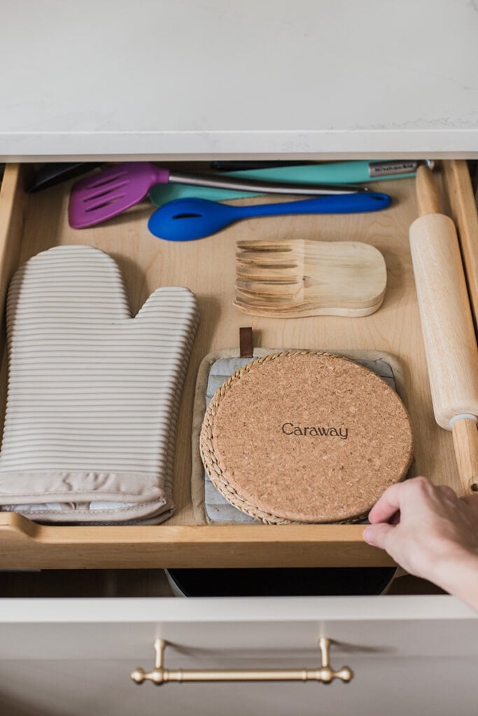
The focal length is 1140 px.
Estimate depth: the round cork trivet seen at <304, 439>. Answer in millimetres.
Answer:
1065 mm
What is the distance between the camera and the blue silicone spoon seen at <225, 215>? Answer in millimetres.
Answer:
1261 mm
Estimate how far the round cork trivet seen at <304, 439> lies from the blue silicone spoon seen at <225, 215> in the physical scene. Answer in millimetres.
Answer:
315 mm
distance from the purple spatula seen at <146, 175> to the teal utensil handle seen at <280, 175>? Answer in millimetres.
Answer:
152 mm
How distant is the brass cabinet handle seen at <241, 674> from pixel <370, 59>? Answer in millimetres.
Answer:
625 mm
